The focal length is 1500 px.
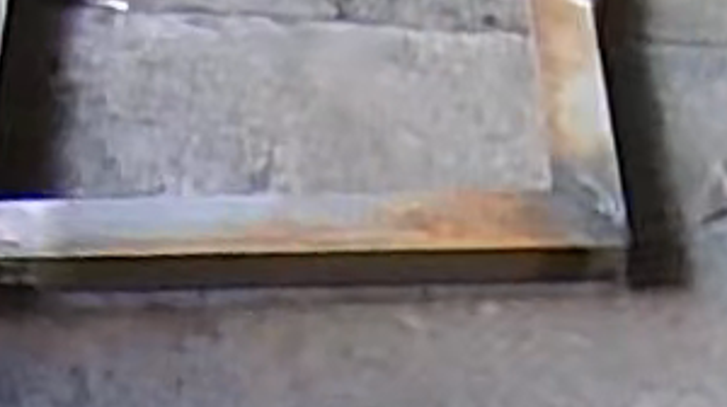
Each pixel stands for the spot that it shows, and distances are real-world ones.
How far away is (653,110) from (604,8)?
0.308 ft

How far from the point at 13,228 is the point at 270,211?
0.143 meters

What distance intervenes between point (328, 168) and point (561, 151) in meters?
0.140

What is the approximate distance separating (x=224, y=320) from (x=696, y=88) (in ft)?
1.094

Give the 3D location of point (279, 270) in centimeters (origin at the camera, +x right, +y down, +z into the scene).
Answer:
(-4.8, 3.8, 84.9)

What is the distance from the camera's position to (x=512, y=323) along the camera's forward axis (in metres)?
0.841

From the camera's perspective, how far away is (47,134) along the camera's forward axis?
2.999ft

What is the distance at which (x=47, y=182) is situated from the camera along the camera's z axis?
0.901m

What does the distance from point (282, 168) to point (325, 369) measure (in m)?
0.143

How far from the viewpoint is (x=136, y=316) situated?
33.13 inches

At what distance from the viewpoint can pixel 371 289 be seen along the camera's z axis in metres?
0.852

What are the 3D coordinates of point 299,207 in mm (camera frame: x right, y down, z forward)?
(-36, 2, 838)

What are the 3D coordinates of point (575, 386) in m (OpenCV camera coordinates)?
(0.114, 0.099, 0.817)

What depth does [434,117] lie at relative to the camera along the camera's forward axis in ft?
3.045

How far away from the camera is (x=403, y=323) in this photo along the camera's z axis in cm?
84.3

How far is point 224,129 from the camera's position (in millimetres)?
920

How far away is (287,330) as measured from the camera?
83.9cm
